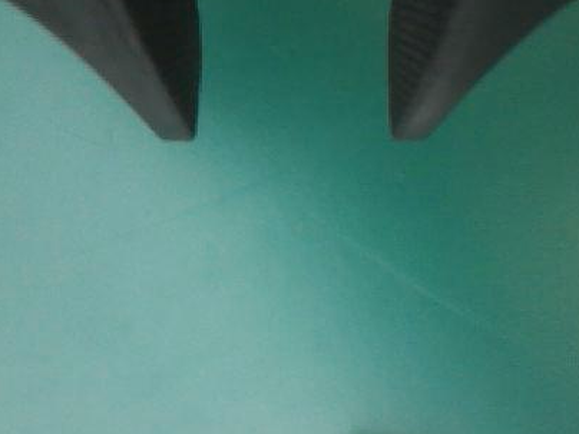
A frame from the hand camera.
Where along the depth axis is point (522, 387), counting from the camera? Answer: About 315 millimeters from the camera.
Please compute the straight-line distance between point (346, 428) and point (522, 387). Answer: That's roughly 82 millimeters.
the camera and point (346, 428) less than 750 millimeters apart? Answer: Yep.
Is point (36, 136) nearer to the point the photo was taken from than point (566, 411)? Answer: Yep.
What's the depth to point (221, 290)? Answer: 291 millimeters.
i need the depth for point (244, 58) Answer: I'd estimate 278 millimeters.
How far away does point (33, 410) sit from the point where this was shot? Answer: Depth: 289 millimeters.
